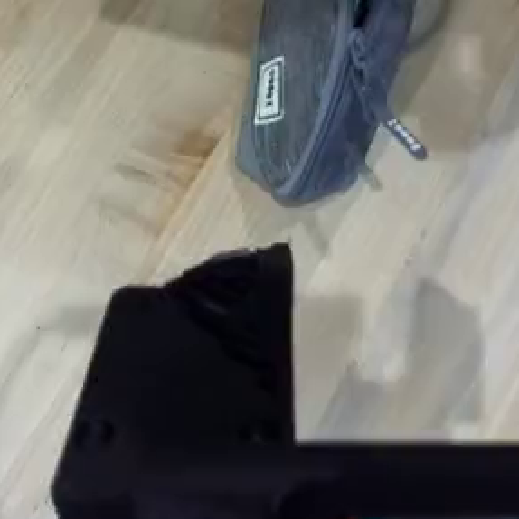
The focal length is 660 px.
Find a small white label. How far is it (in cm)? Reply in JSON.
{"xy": [272, 85], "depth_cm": 36.1}
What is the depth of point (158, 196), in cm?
39.8
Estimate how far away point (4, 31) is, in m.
0.406
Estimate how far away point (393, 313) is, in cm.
40.0
